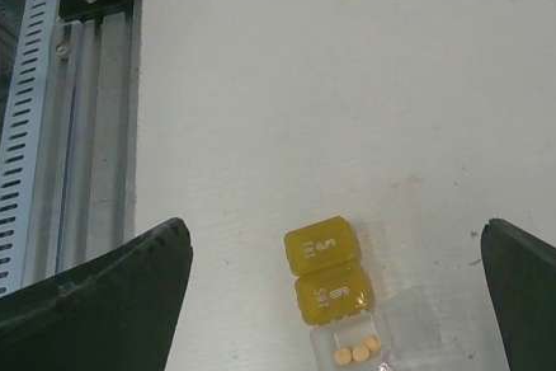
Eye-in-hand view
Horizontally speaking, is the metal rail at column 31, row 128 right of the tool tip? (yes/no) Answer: No.
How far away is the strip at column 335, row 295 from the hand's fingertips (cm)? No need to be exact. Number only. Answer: 15
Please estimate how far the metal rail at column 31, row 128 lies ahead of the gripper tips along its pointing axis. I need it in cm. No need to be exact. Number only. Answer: 21
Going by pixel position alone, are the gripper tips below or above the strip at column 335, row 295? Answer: Above.
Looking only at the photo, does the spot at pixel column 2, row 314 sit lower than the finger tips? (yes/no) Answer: Yes.
